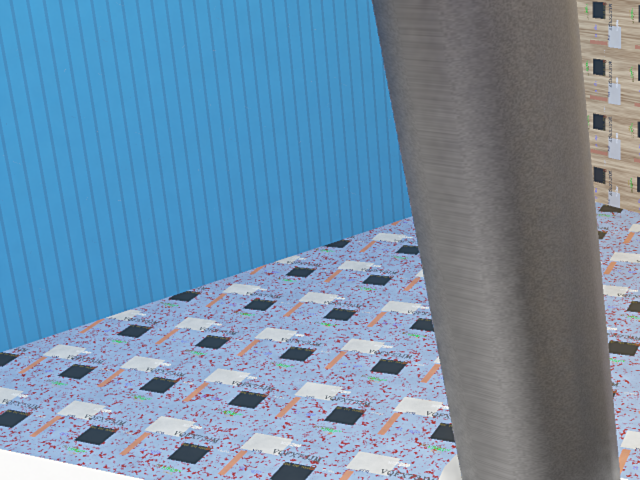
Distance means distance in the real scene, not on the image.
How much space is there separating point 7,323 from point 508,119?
9.734 ft

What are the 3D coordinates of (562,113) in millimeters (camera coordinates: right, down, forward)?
(75, -39, 347)

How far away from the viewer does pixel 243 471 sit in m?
2.441

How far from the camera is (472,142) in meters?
0.344

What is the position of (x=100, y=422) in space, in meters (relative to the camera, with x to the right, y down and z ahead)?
(-0.532, 0.442, 2.709)

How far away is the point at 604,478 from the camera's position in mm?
426

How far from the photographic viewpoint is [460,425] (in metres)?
0.422

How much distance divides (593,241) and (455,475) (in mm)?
142

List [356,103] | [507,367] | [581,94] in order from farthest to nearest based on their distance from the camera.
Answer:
1. [356,103]
2. [507,367]
3. [581,94]

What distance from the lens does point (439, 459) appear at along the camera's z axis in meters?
2.416

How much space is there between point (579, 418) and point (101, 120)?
2882mm

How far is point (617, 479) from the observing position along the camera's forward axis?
0.441m

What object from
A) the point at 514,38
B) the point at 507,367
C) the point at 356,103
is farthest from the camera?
the point at 356,103

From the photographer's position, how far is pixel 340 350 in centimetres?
296.9

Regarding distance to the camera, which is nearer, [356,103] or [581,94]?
[581,94]

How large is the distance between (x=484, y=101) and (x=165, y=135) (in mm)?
3015

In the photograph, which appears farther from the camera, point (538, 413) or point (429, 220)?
point (538, 413)

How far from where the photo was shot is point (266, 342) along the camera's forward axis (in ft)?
10.031

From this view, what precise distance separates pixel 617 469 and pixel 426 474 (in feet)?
6.464

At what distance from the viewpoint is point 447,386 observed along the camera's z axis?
1.371 feet

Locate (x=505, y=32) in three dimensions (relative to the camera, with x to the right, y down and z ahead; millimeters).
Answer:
(54, -60, 326)

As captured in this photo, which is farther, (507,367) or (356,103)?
(356,103)

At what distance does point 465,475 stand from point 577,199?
132mm
